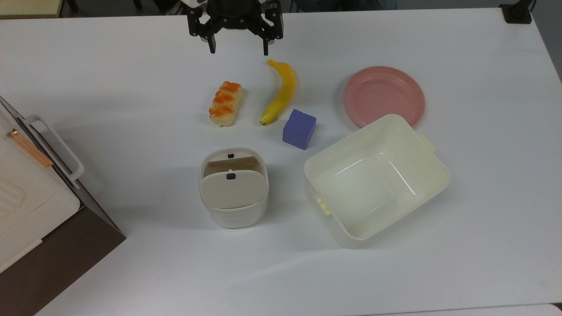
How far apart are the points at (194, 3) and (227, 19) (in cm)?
10.9
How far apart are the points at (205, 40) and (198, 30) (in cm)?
2.6
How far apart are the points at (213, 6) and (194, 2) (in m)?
0.07
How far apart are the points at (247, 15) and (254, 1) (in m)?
0.03
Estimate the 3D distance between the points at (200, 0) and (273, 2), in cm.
13.8
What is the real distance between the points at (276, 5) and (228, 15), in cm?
8.1
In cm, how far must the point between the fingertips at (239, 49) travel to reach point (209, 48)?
5.2
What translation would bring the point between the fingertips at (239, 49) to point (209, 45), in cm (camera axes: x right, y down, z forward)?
-4.8, 0.0, -2.2
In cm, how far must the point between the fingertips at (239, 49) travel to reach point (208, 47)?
5.4
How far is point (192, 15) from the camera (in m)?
0.60
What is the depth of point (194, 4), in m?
0.49
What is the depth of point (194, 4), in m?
0.49
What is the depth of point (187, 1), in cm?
48.6
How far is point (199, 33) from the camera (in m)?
0.65
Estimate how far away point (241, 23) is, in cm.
60.1
